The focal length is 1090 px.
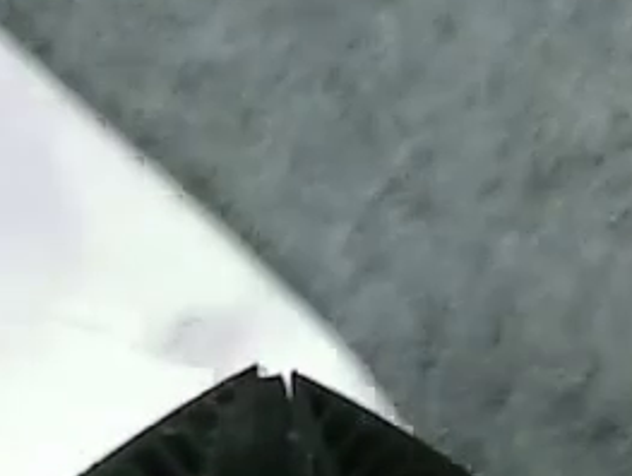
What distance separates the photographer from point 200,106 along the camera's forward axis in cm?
15.8

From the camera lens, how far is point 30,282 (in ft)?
0.52

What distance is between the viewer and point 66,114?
0.15 m

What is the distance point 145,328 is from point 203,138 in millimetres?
29

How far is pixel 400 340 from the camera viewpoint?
0.550 feet

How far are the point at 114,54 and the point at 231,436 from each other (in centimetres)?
6.3

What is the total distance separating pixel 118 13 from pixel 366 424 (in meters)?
0.07

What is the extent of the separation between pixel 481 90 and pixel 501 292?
0.103 ft

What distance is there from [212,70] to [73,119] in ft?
0.07

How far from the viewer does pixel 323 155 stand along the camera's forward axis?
16.1cm

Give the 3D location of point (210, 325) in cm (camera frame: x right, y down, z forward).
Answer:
(-1.6, 1.3, 16.2)

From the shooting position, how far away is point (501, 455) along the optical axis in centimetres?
17.3

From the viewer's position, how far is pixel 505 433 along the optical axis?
173 millimetres

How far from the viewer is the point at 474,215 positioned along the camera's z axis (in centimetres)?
16.6

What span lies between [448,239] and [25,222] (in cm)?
6.2

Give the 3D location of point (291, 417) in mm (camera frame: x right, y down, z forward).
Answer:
(-3, 21, 127)

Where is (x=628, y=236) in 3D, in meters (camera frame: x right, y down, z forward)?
(0.049, 0.000, 0.170)

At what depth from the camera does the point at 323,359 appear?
6.46 inches
